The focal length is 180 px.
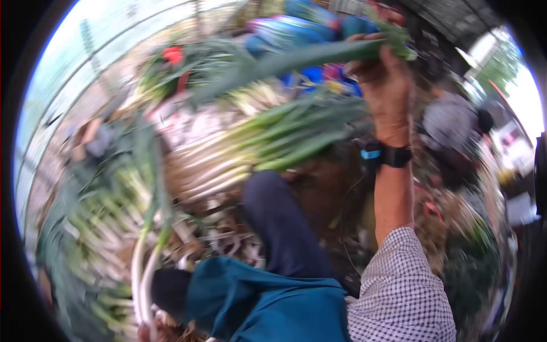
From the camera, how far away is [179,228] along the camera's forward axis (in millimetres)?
653

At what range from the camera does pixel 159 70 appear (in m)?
0.946

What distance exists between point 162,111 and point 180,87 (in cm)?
22.0

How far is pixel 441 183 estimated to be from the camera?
1.176 metres

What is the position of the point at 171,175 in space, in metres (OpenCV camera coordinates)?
(-0.389, -0.002, 0.531)

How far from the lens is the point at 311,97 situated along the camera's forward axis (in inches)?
30.05

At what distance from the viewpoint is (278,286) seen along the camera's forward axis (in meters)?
0.393

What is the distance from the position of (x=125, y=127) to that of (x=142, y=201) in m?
0.591

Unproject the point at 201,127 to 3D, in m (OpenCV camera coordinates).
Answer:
(-0.500, -0.307, 0.991)

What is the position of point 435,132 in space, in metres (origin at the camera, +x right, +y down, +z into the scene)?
(1.035, -0.297, 0.813)

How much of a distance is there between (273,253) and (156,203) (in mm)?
545

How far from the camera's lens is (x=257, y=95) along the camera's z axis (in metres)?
1.005

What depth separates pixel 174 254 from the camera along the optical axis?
611mm

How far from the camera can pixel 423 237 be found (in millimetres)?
576

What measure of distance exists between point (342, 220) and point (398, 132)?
738 millimetres

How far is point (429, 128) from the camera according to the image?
880 mm
